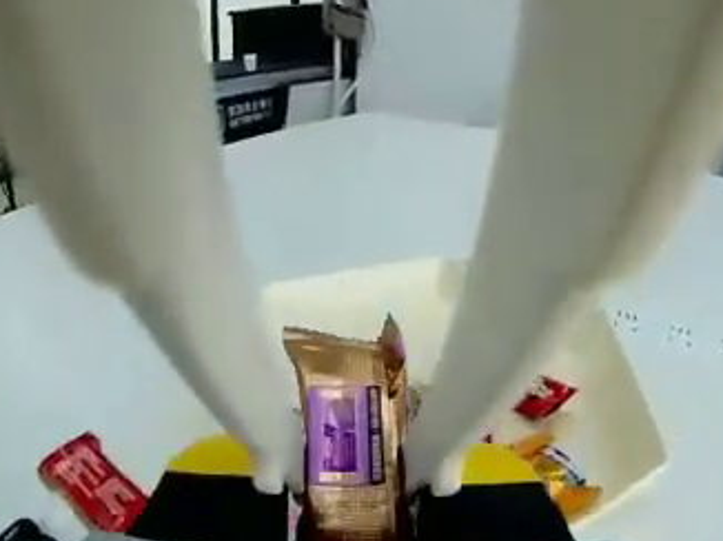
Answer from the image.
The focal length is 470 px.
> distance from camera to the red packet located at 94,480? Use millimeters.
155 millimeters.
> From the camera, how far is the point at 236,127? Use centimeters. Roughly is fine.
203 centimeters.
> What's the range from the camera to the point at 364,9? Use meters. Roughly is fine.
2.22 meters.
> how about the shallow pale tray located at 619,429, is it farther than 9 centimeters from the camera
Yes.
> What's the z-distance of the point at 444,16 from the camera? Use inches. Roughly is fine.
86 inches.
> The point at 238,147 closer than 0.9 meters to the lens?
Yes.
